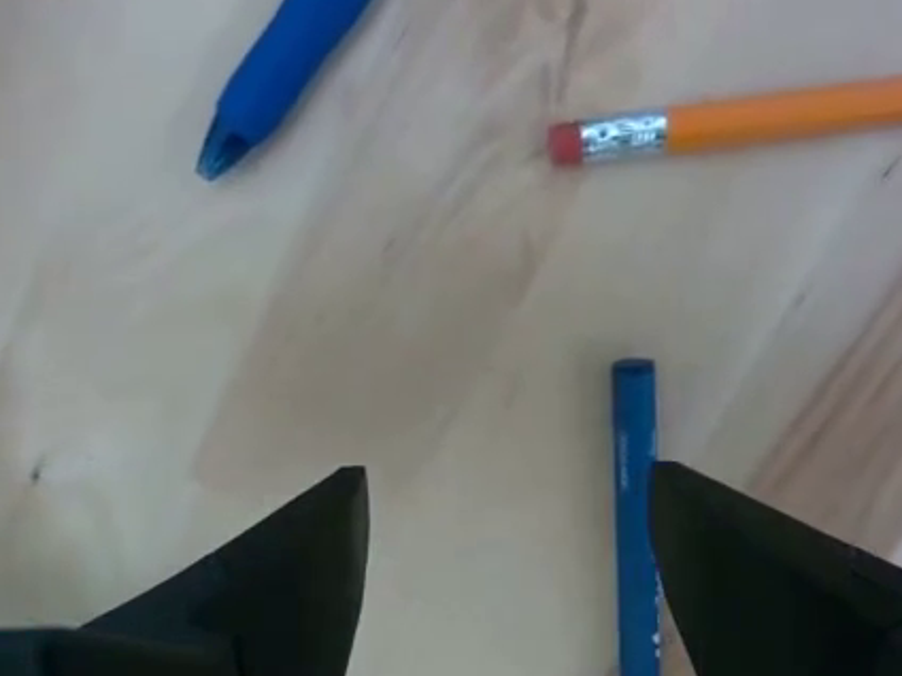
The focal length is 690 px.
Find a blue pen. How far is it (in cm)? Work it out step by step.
Position in the image: (286, 81)
Endpoints: (249, 54), (302, 89)
Size in the image = √((302 - 249)² + (89 - 54)²) = 64 px
Actual size ≈ 1.1 cm
Depth = focal length × actual size / size in the image = 690 × 1.1 / 64 = 11.9 cm
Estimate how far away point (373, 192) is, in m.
0.126
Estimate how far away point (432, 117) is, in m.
0.123
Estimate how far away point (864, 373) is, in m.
0.127
